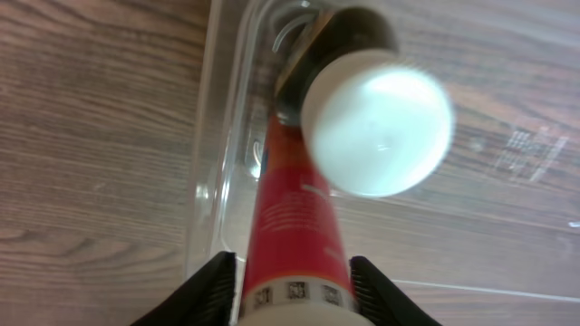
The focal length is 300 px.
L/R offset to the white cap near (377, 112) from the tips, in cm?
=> right: 1.7
